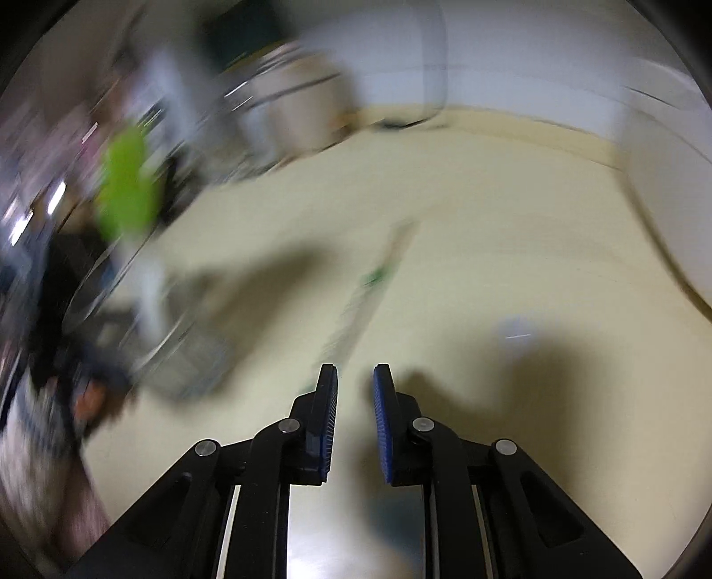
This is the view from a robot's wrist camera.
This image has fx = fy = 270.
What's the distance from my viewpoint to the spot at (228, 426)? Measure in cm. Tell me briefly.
The camera sees the spot at (228, 426) at a depth of 15.9 centimeters.

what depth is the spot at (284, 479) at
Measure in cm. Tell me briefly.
Looking through the camera, the spot at (284, 479) is about 6.3 centimeters away.

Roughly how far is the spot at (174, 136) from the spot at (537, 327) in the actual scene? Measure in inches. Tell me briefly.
The distance of the spot at (174, 136) from the spot at (537, 327) is about 34.9 inches.

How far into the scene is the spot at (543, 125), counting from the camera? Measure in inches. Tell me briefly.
Seen from the camera, the spot at (543, 125) lies at a depth of 11.9 inches.

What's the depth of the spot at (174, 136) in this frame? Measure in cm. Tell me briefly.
The camera is separated from the spot at (174, 136) by 54.5 centimeters.

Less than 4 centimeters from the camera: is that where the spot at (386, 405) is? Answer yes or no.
no

